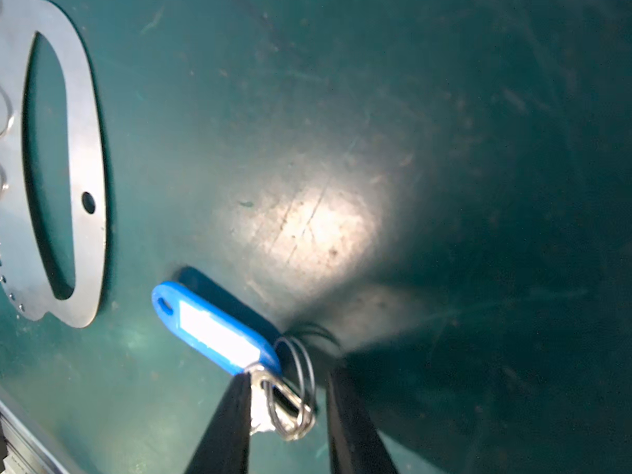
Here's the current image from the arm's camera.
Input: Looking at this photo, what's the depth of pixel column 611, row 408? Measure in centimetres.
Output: 7cm
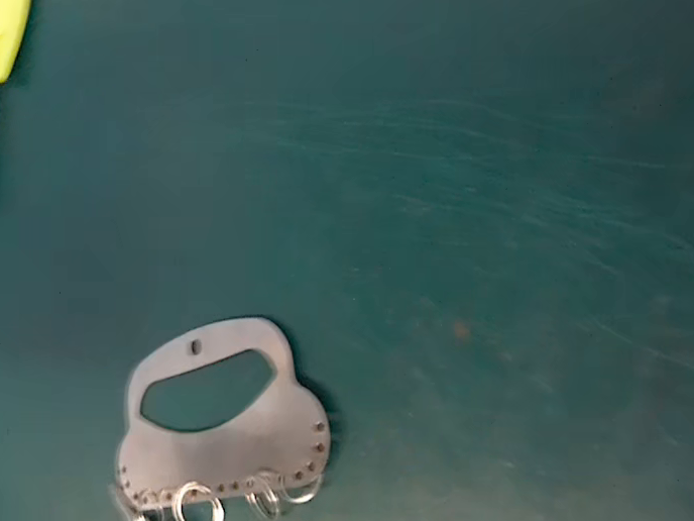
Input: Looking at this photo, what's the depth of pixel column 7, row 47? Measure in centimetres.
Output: 47cm
